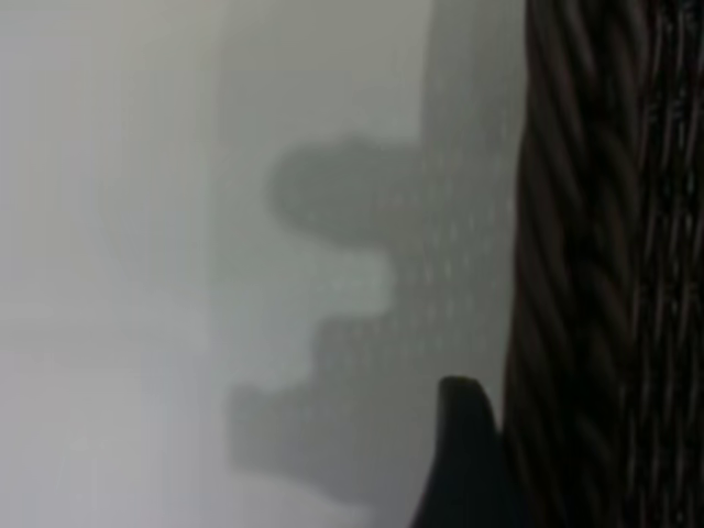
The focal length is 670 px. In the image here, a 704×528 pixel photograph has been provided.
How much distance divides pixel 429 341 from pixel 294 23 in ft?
0.36

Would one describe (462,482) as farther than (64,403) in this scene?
No

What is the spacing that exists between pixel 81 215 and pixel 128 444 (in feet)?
0.25

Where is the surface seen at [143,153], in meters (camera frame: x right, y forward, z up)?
(-0.069, 0.218, 0.038)

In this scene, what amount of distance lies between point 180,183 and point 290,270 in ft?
0.15

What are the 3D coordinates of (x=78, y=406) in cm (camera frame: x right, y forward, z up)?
(-9.1, 22.1, -4.4)

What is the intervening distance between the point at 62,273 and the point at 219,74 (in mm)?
82

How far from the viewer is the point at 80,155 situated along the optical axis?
0.720 ft

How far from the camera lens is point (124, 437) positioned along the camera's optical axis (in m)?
0.22

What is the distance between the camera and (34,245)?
22.1cm

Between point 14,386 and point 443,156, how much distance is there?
158mm

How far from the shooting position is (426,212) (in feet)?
0.69

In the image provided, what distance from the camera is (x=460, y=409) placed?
111 mm

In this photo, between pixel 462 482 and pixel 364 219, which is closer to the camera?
pixel 462 482

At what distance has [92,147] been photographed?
0.22 m

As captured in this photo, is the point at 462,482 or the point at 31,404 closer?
the point at 462,482

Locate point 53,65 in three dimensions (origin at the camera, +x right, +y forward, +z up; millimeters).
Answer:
(-99, 220, 67)

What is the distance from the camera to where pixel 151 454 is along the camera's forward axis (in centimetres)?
21.9

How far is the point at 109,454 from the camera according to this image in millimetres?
220

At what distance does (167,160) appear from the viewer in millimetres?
217

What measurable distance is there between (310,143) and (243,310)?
0.189 ft
